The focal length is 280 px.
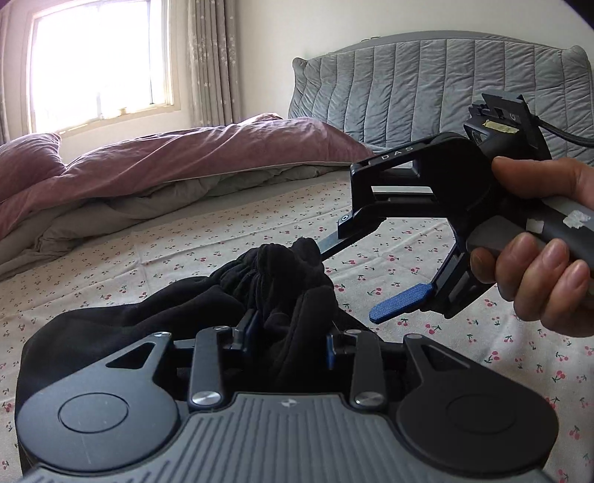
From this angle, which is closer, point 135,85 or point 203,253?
point 203,253

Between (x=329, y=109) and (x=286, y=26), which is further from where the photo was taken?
(x=286, y=26)

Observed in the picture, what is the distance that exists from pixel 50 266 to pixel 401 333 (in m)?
0.612

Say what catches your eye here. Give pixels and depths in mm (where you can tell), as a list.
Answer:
- cherry-print bed sheet (390, 238): 421 mm
- bright window (100, 63)
- black pants (282, 275)
- grey quilted headboard (427, 86): 901 mm
- pink duvet (167, 160): 598 mm

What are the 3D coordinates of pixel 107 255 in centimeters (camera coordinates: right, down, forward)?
(-33.5, 0.3, 43.4)

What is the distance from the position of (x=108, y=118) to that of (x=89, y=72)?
0.514 meters

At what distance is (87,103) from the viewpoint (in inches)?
63.14

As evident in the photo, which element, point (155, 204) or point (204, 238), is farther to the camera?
point (155, 204)

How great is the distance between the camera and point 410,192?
12.8 centimetres

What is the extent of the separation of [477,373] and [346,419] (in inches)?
1.69

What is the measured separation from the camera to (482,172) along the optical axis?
0.350 ft

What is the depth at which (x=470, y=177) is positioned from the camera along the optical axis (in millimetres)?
109

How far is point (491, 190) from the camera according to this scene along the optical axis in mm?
109

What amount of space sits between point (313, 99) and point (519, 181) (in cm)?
162.6

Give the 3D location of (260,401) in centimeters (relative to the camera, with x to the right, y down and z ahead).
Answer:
(-0.7, 3.6, 6.0)

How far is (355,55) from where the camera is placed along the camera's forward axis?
116.3 centimetres

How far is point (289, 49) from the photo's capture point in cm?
159.4

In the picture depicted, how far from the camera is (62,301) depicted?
0.296 m
